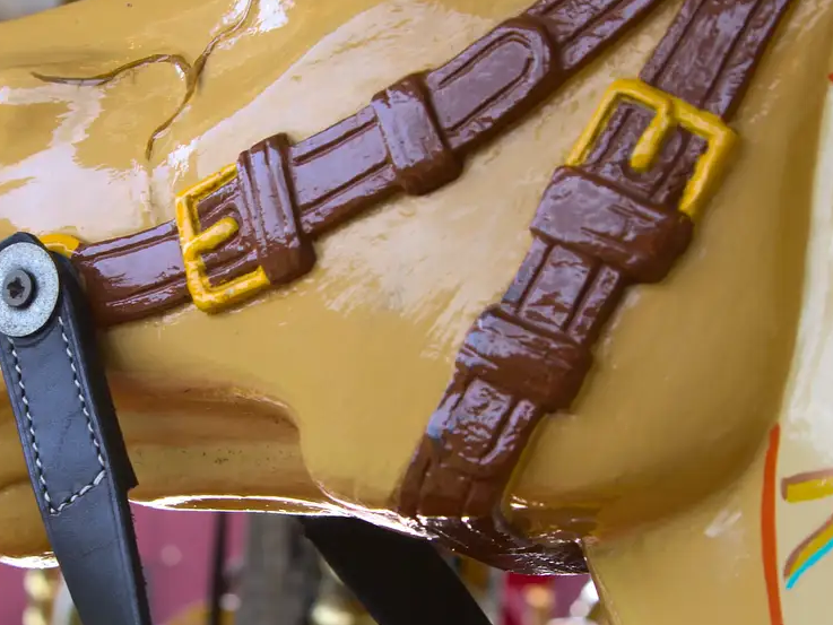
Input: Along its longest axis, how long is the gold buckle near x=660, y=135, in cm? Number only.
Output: 6.0
